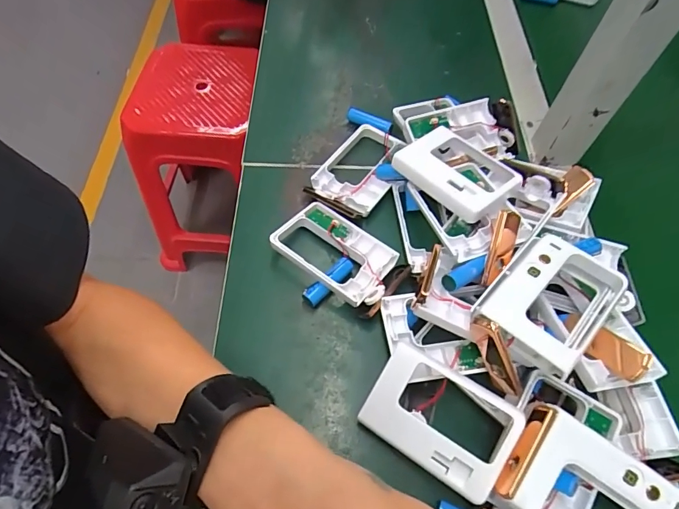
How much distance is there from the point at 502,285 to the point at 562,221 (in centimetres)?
11.7

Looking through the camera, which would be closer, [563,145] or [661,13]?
[661,13]

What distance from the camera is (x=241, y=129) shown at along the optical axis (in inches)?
32.36

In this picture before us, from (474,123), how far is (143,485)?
15.45 inches

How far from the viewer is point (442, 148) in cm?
39.5

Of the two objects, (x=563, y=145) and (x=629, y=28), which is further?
(x=563, y=145)

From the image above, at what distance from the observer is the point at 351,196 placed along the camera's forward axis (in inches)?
16.16

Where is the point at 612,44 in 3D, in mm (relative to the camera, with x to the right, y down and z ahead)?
(212, -164, 334)

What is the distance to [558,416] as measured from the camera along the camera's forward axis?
0.262m

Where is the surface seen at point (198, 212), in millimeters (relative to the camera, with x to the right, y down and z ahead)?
(-451, -136, 1365)

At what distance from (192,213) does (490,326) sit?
1250mm

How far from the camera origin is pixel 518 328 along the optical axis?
0.914ft

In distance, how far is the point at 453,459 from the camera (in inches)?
10.87

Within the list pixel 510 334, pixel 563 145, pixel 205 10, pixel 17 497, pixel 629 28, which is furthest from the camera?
pixel 205 10

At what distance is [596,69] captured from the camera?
35.4 centimetres

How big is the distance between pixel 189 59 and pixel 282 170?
0.667 m

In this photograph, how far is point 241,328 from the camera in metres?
0.349

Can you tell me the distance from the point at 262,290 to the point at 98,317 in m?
0.125

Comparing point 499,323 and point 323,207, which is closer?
point 499,323

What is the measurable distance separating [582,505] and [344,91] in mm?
438

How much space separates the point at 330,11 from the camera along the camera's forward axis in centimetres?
62.1

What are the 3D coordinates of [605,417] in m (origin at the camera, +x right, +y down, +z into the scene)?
(0.183, 0.112, 0.295)

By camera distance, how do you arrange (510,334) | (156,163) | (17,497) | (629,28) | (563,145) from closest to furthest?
(17,497), (510,334), (629,28), (563,145), (156,163)
